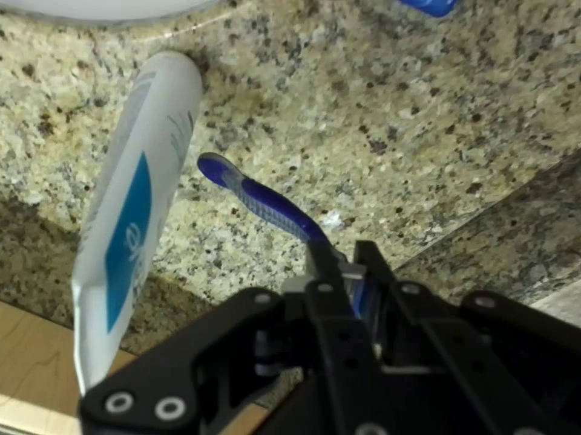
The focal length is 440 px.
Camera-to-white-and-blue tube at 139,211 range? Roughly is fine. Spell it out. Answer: Fifteen centimetres.
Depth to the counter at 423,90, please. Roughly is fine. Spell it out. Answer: Twenty-eight centimetres.
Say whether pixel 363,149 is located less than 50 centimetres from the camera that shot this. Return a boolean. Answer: True
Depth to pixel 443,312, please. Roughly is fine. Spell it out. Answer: Twelve centimetres.
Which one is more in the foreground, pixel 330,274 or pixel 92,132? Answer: Pixel 330,274.
